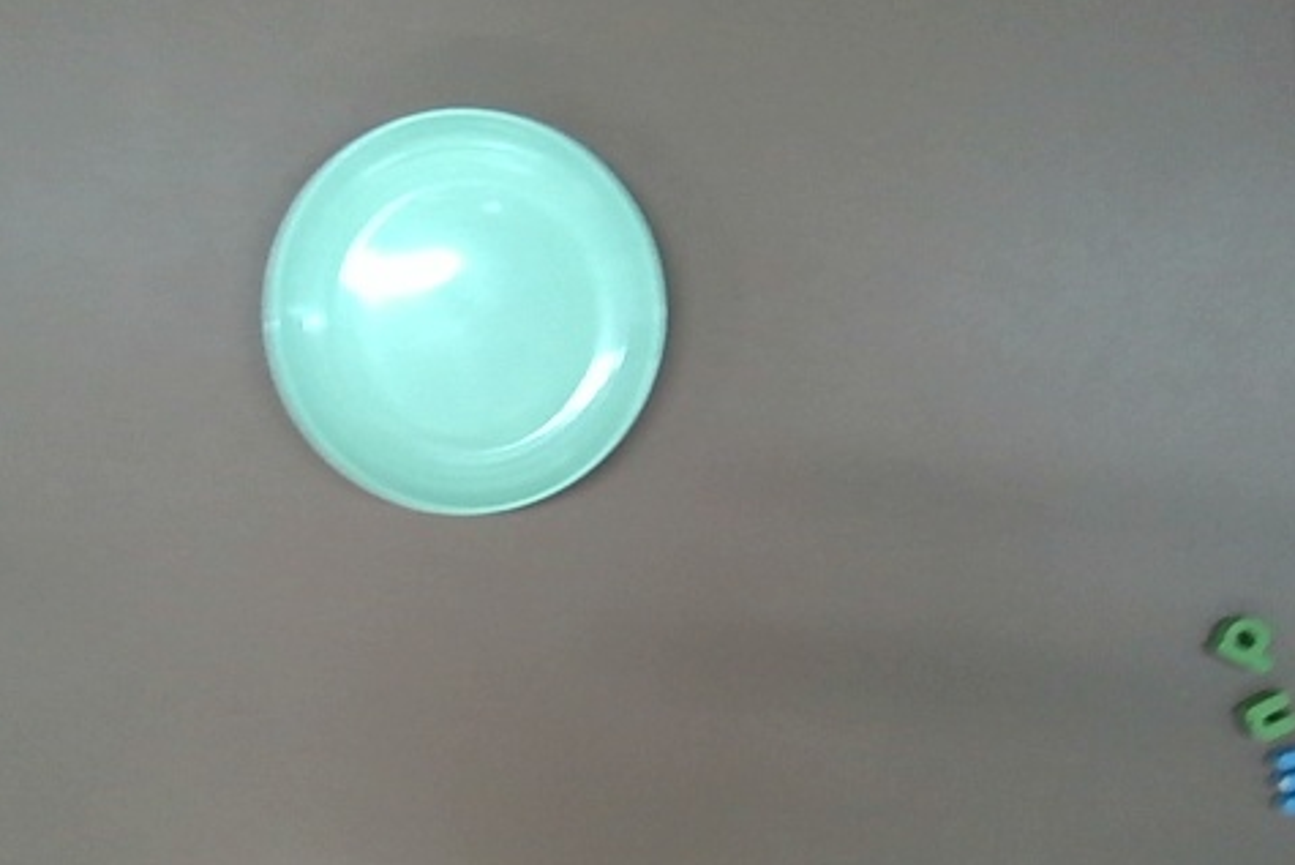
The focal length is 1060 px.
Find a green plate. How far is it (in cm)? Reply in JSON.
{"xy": [462, 312], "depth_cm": 55.2}
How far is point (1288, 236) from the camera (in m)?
0.537
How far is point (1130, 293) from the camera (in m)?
0.544
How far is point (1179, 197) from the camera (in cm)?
53.5
